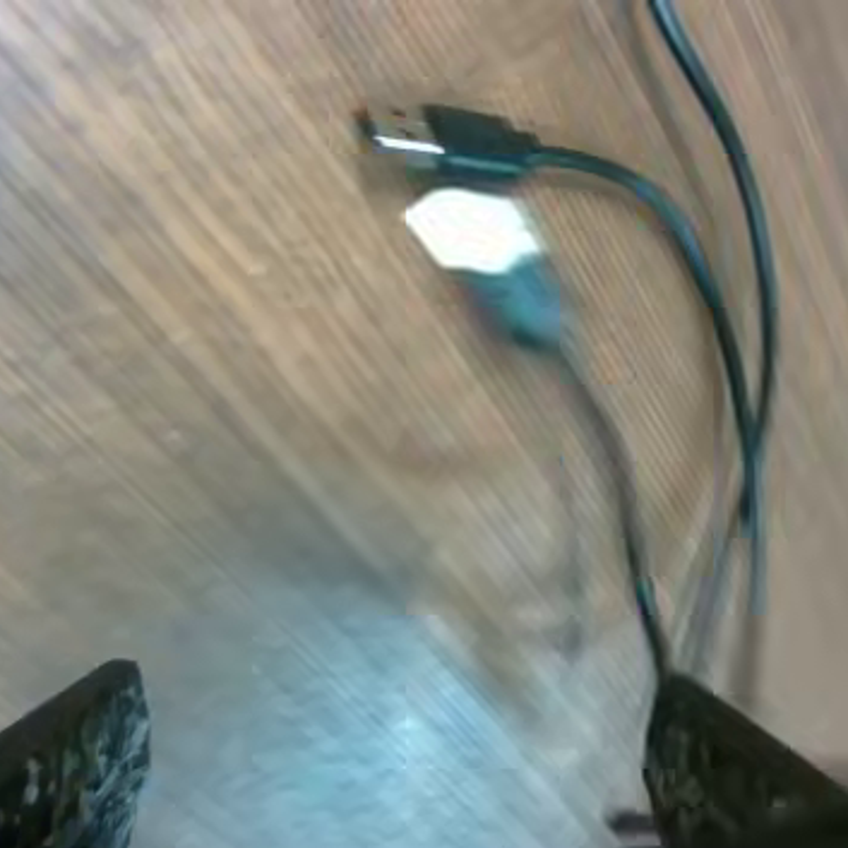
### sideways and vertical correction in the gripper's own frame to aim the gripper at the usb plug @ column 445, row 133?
It's 0.008 m right and 0.059 m up in the gripper's frame.

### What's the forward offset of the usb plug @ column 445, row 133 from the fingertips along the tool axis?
0.087 m more.

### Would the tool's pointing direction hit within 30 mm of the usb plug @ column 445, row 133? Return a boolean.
false

